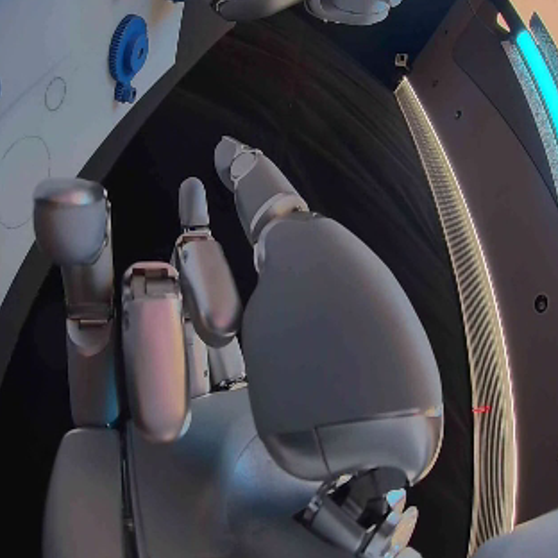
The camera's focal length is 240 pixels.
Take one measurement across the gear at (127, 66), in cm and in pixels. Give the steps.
Physical span ≈ 7.7 cm
Edge pixels: (127, 15), (127, 102)
Span in the image = 102 − 15 = 87 px
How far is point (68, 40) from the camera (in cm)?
12.6
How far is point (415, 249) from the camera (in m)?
1.114
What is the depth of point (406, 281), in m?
0.967
